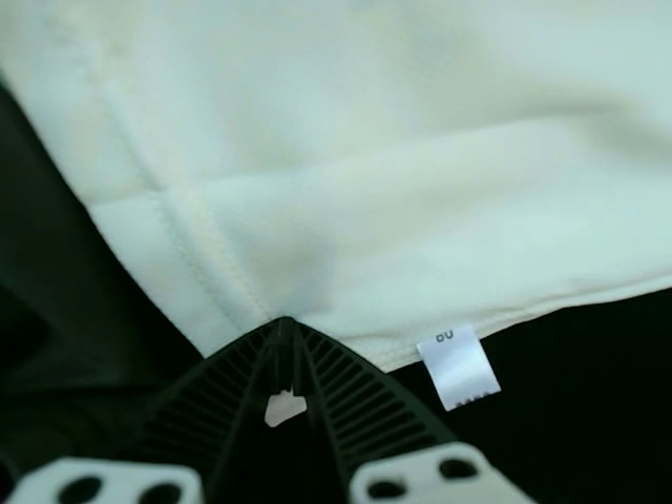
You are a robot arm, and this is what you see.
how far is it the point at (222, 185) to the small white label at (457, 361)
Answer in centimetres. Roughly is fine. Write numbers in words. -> Nine centimetres
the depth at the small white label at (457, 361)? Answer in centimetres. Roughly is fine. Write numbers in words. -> Fourteen centimetres
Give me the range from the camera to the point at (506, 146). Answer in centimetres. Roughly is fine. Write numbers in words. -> Fourteen centimetres
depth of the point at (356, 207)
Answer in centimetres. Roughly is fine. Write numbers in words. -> Fourteen centimetres
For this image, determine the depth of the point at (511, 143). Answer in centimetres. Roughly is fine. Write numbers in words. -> Fourteen centimetres
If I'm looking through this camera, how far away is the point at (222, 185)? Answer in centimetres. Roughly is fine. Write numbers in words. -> Thirteen centimetres
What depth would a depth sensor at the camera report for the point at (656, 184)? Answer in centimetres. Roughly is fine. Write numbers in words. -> Fifteen centimetres
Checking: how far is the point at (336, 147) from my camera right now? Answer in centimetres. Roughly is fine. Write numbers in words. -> Thirteen centimetres
